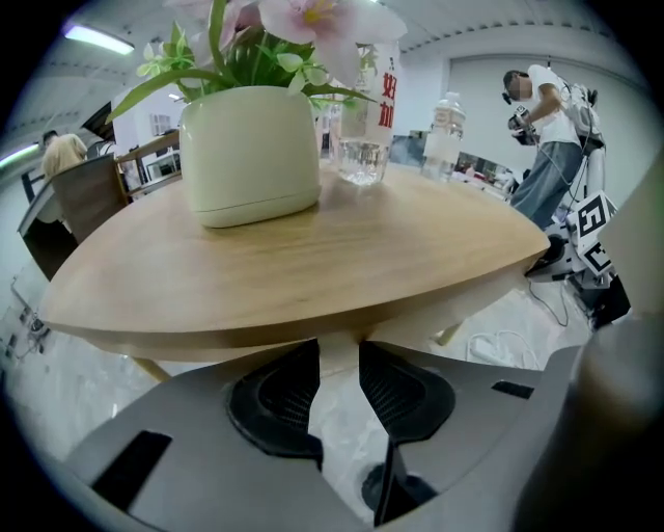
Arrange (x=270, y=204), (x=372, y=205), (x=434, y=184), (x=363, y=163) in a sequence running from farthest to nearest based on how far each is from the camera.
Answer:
(x=434, y=184) → (x=363, y=163) → (x=372, y=205) → (x=270, y=204)

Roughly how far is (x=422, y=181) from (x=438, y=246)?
0.235 m

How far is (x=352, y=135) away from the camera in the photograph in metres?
0.141

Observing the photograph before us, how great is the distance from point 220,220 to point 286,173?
4.8 centimetres

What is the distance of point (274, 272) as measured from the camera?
5.9 cm

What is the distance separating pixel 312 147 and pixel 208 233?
8.3cm

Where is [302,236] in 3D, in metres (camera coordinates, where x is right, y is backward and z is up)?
(-0.017, -0.078, 0.014)

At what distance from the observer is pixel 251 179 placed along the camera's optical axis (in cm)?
7.2

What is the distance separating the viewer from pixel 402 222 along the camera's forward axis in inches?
3.77

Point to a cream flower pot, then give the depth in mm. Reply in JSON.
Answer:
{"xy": [250, 151], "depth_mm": 64}

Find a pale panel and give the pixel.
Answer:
[447, 306]

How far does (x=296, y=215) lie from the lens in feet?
0.320

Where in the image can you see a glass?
(364,160)

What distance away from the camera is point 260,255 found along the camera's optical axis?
66mm

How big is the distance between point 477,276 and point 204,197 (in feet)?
0.541

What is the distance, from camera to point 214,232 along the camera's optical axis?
8.1cm

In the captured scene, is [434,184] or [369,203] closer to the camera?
[369,203]

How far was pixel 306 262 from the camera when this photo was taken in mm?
64

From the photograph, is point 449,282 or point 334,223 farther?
point 334,223

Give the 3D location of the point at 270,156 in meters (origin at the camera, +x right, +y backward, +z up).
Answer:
(-0.034, -0.069, 0.057)
